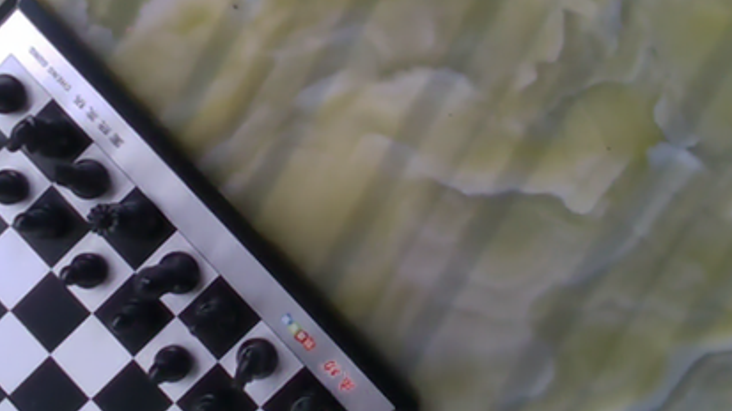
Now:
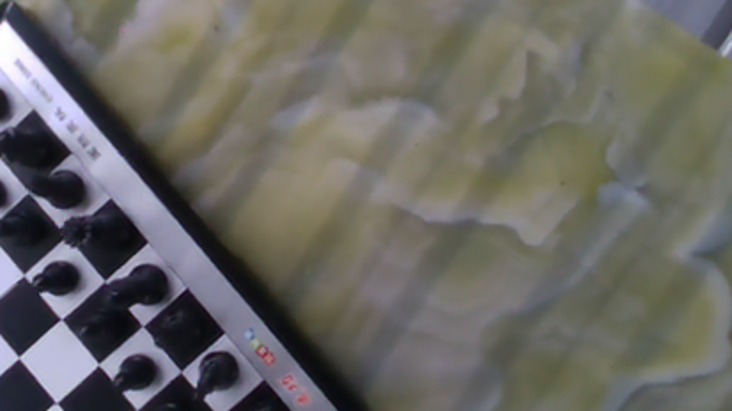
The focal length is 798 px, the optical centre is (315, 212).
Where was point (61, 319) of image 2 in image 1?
[91, 313]
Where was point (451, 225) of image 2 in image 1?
[492, 197]
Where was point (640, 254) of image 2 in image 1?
[694, 216]
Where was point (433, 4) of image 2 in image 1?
out of view
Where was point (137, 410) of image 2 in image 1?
[174, 402]
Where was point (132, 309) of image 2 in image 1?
[163, 298]
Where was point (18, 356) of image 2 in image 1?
[49, 353]
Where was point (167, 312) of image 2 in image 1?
[200, 300]
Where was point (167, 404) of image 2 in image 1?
[205, 395]
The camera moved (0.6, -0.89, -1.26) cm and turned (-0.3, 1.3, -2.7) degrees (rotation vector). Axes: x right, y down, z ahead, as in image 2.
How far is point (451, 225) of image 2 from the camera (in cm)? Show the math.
Same point in image 1: (492, 197)
Lens distortion: small
Corrected for the turn = (492, 197) rotated by (0.3, -1.3, 2.7) degrees = (474, 201)
Parallax in y = 201 − 225 = -24 px
Pixels from centre = 201 − 212 = -11 px
Depth = (focal length × move down − pixels from centre × move ahead) / parallax = (798 × (-0.89) − (-11) × (-1.26)) / (-24) = (-710.22 − 13.86) / (-24) = -724.08 / (-24) = 30.2 cm
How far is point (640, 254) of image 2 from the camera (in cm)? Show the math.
Same point in image 1: (694, 216)
Lens distortion: small
Corrected for the turn = (694, 216) rotated by (0.3, -1.3, 2.7) degrees = (672, 229)
Parallax in x = 672 − 640 = 32 px
Pixels from centre = 672 − 315 = 357 px
Depth = (focal length × move right − pixels from centre × move ahead) / parallax = (798 × 0.6 − 357 × (-1.26)) / 32 = (478.8 − (-449.82)) / 32 = 928.62 / 32 = 29.0 cm
